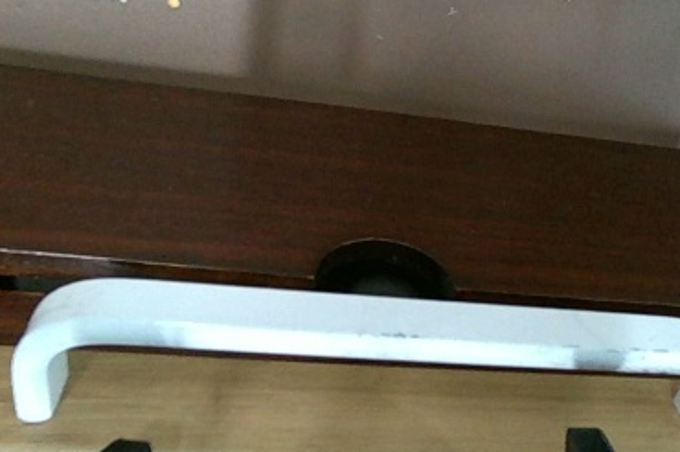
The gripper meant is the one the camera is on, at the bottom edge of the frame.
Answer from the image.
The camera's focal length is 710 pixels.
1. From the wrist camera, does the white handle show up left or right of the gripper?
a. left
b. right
a
